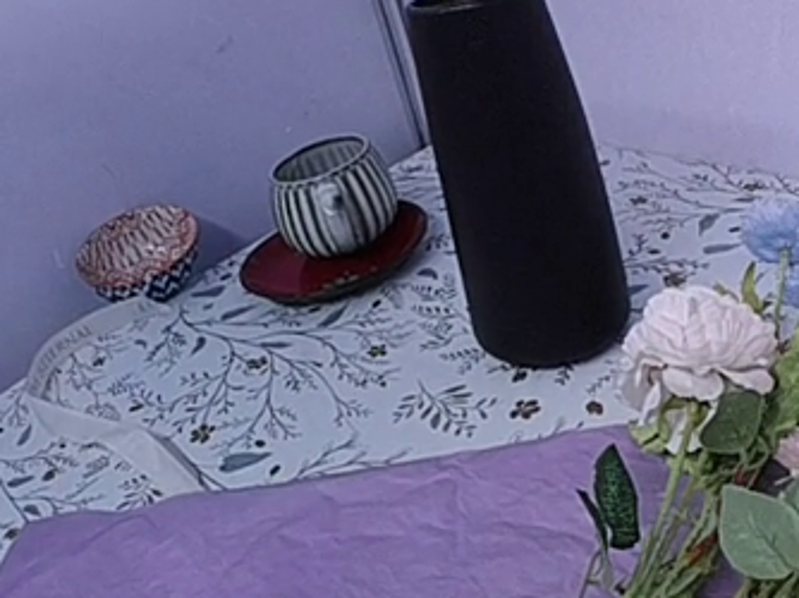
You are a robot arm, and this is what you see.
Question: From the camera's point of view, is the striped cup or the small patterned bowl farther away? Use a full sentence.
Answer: Between the striped cup and the small patterned bowl, the one that lies farther from the camera is the small patterned bowl.

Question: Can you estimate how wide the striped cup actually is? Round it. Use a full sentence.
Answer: The striped cup is roughly 10cm across.

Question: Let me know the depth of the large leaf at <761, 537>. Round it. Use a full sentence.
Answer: Measured from the camera, the large leaf at <761, 537> is 25cm away.

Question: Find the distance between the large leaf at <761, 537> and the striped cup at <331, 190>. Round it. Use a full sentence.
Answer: The vector from the large leaf at <761, 537> to the striped cup at <331, 190> has a length of 42cm.

